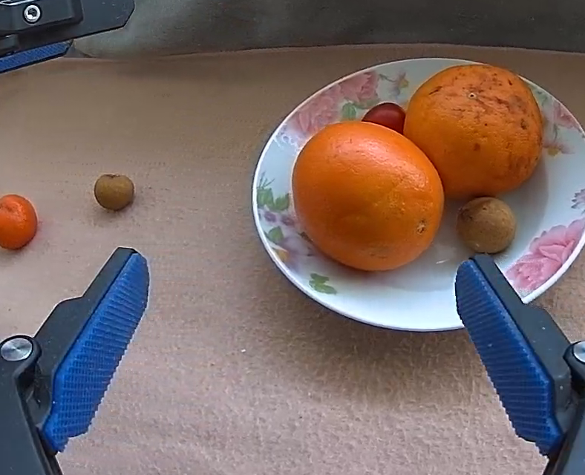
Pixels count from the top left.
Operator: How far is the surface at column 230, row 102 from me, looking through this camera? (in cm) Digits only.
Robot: 33.2
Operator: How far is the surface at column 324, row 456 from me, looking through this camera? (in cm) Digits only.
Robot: 17.7
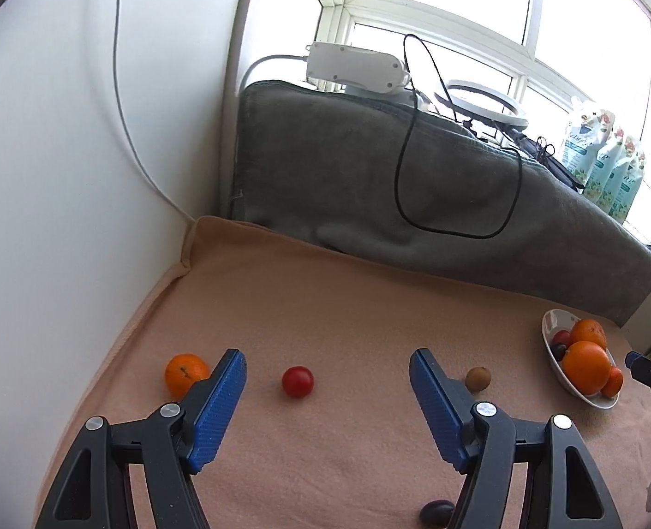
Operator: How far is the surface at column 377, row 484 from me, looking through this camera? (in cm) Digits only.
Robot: 15.2
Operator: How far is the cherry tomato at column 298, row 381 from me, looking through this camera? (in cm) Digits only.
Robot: 19.9
